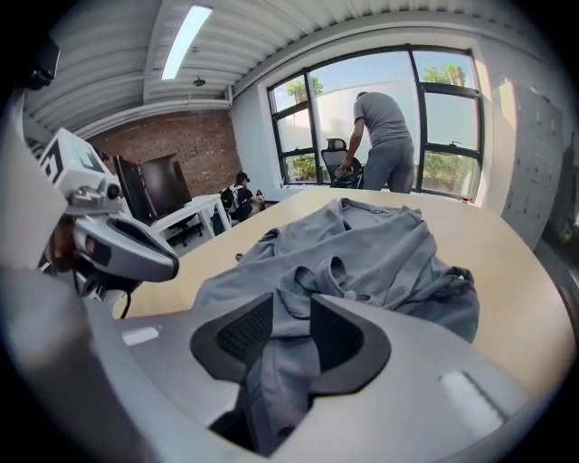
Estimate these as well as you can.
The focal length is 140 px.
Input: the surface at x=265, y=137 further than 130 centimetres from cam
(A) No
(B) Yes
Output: B
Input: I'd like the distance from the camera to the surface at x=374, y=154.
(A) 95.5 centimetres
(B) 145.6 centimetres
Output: A
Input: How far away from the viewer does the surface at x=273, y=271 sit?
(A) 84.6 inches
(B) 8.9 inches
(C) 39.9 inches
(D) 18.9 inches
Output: B
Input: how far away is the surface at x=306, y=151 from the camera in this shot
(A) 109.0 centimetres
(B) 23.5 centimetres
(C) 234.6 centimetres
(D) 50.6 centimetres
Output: C
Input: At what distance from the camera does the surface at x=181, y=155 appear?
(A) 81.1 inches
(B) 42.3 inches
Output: A
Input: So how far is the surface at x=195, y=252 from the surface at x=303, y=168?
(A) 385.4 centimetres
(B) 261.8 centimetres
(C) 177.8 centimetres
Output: B
